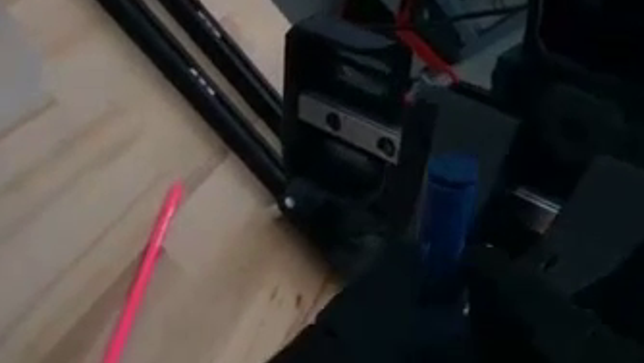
> Which one is farther, camera-wise: the spot at pixel (213, 157) or the spot at pixel (583, 261)?
The spot at pixel (213, 157)
> What's the distance between the spot at pixel (415, 134) and the spot at pixel (459, 12)?
220.5cm
> Of the spot at pixel (145, 10) and the spot at pixel (459, 12), which sits deeper in the scene?
The spot at pixel (459, 12)
